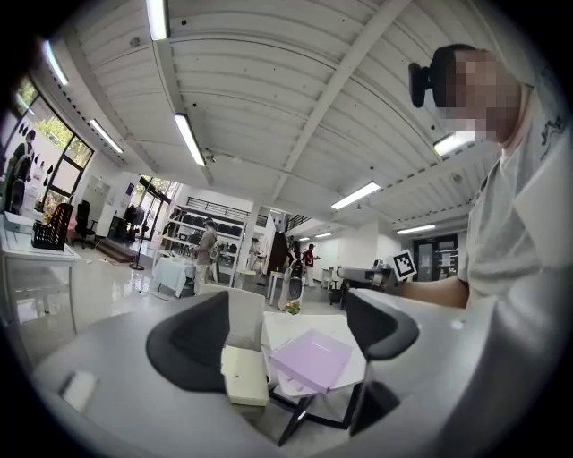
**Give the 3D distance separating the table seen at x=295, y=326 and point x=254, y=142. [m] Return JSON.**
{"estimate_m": 2.53}

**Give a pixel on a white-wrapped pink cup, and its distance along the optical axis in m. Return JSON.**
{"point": null, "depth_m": null}

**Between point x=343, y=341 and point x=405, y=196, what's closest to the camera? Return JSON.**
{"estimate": "point x=343, y=341"}

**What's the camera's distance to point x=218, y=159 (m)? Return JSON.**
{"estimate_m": 2.58}

